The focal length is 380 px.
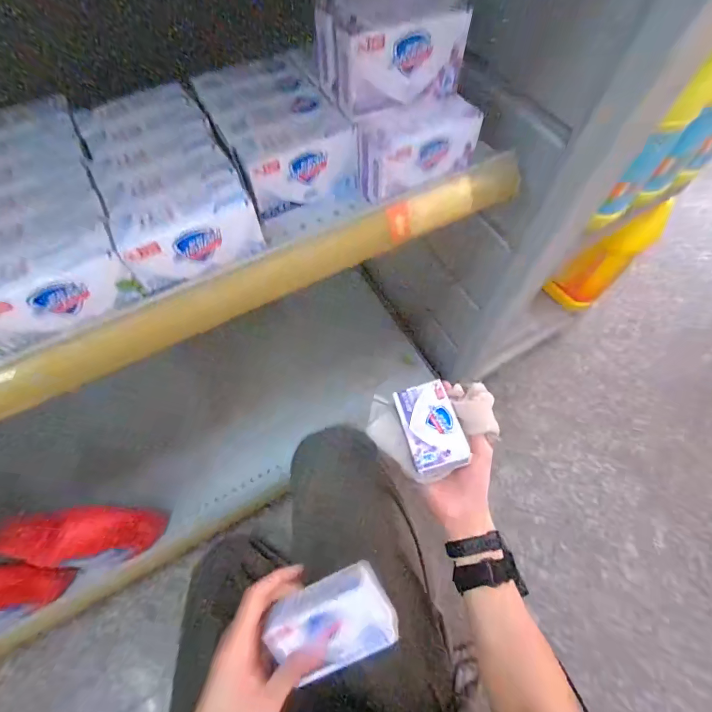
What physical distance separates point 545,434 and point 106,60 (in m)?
0.978

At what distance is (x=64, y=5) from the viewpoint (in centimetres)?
29.8

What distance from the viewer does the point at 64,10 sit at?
30.0cm

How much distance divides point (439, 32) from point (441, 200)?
120 millimetres

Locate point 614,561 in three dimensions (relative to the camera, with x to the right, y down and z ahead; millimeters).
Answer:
(531, 422, 786)

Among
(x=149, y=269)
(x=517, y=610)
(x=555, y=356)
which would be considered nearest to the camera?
(x=149, y=269)

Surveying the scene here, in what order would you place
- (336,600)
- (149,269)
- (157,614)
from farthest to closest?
(157,614) > (336,600) > (149,269)

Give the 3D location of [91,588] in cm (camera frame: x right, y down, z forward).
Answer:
(-44.7, 39.4, 64.6)

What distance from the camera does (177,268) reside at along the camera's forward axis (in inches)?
11.15

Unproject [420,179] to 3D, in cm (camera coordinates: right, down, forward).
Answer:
(5.6, -15.5, 33.5)

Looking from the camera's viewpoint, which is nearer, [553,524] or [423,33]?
[423,33]

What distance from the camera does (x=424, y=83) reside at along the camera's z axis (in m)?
0.309

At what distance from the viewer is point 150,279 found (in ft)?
0.915

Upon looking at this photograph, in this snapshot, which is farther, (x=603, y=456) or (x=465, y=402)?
(x=603, y=456)

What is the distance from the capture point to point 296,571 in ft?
1.199

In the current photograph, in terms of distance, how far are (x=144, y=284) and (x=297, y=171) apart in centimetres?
15.1

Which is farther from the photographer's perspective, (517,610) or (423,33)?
(517,610)

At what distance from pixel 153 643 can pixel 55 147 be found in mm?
855

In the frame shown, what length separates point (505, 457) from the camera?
870mm

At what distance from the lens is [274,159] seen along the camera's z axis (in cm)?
29.9

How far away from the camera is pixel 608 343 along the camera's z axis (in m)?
1.008

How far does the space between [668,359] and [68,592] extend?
4.506 ft

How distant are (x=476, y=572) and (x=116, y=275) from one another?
0.443m
